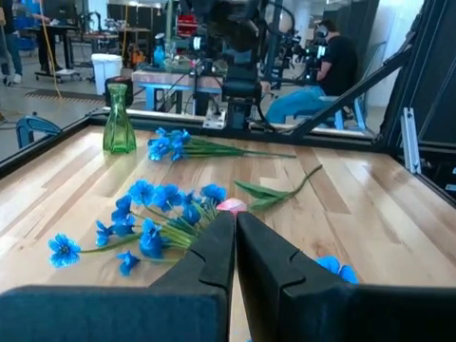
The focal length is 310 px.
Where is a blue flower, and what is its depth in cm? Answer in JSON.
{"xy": [66, 250], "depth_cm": 29.5}
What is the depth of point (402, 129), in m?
0.679
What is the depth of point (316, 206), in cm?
47.3
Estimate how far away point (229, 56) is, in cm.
59.6
